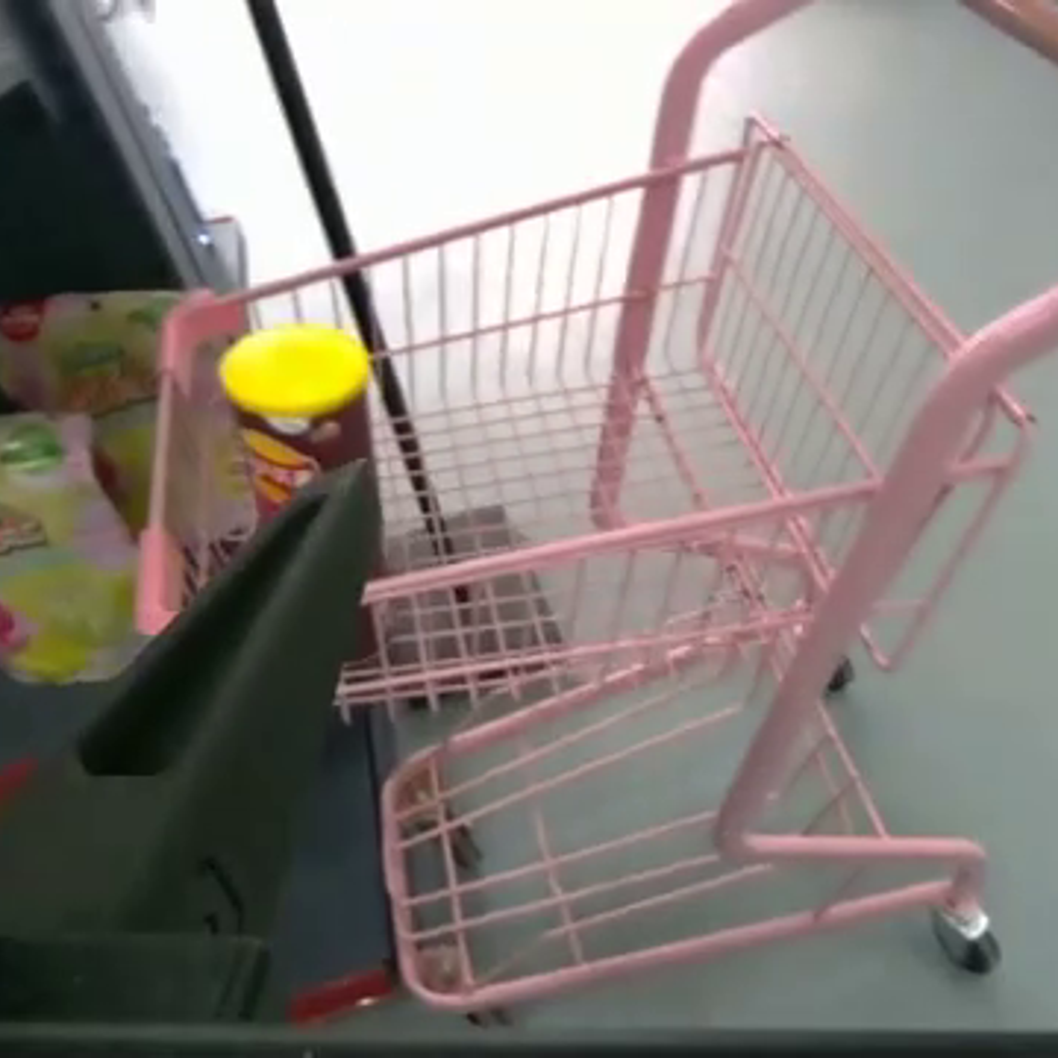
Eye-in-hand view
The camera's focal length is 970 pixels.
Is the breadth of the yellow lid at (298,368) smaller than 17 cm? yes
